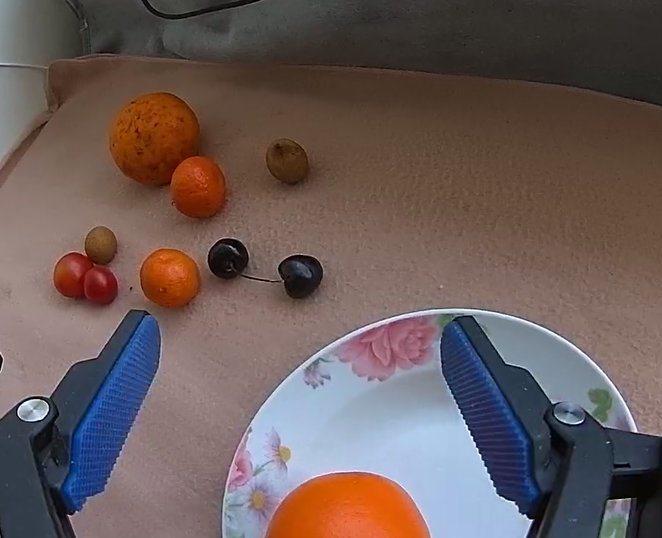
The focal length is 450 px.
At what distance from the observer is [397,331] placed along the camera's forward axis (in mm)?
206

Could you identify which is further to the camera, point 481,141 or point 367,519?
point 481,141

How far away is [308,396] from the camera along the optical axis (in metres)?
0.205

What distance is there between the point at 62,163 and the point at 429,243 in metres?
0.351

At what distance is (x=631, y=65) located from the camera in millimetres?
216

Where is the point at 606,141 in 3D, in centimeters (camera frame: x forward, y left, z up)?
(24.3, -17.8, 7.4)

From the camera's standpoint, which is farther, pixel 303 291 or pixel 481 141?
pixel 481 141

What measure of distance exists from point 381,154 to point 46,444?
0.856ft

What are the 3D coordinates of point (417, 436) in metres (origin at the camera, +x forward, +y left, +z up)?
(0.204, -0.042, -0.080)

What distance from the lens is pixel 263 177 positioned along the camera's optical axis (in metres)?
0.308

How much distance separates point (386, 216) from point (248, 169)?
0.110 meters

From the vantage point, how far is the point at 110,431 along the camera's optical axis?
81 millimetres

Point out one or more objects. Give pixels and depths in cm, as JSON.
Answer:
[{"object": "white floral plate", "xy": [367, 363], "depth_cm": 20.8}]

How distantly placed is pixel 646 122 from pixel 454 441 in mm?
230

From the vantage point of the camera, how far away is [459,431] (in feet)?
0.653

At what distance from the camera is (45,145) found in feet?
1.321

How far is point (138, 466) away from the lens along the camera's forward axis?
22.5cm

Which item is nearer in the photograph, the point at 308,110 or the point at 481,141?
the point at 481,141
